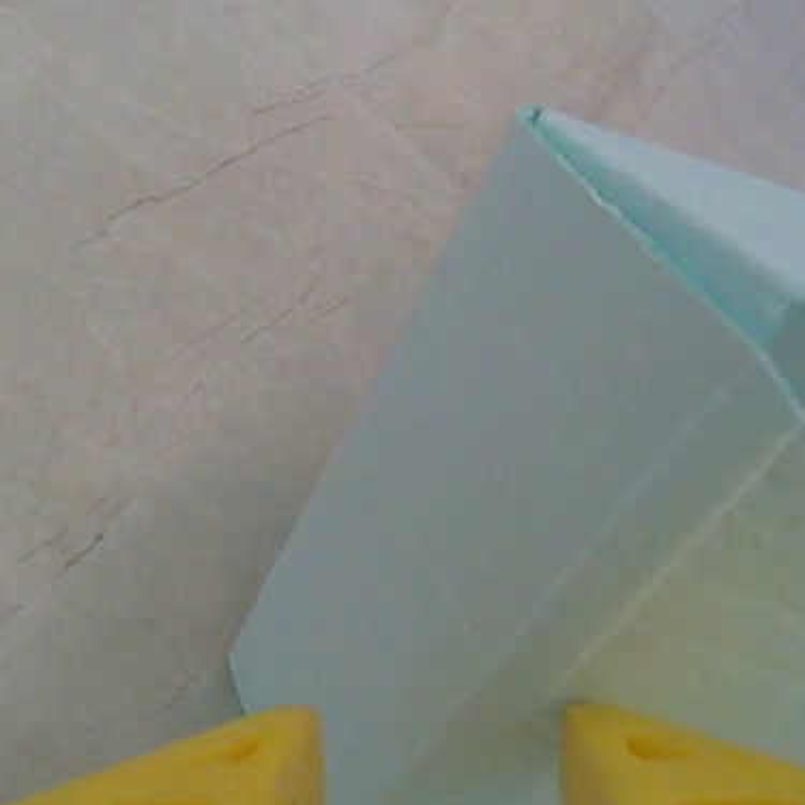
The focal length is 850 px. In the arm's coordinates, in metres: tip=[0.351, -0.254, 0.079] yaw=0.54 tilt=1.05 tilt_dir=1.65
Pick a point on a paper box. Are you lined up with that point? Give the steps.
Paper box: pixel (683, 445)
Going straight down, the gripper lands at: (441, 751)
Offset right in the image ≈ -0.005 m (measured parallel to the ground, though from here the point appears right of the landing spot)
Offset up in the image ≈ 0.021 m
Image right, in the arm's axes = (cos(yaw), sin(yaw)) = (cos(0.54), sin(0.54)) = (0.858, 0.514)
Image up, in the arm's axes = (-sin(yaw), cos(yaw)) = (-0.514, 0.858)
Move = offset right * image right + offset up * image up = -0.005 * (0.858, 0.514) + 0.021 * (-0.514, 0.858) = (-0.015, 0.015) m
Target = tip + move = (0.351, -0.254) + (-0.015, 0.015) = (0.336, -0.239) m
Length of the move = sqrt((-0.015)^2 + 0.015^2) = 0.021 m
Lined up (within 0.02 m)? 0.021 >= 0.02, so no
